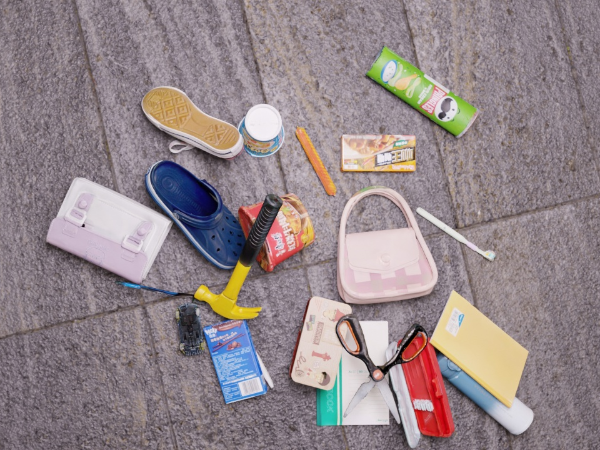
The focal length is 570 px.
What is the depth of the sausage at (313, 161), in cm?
117.4
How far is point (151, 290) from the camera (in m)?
1.10
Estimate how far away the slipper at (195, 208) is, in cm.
108.8
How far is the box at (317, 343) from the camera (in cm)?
112.8
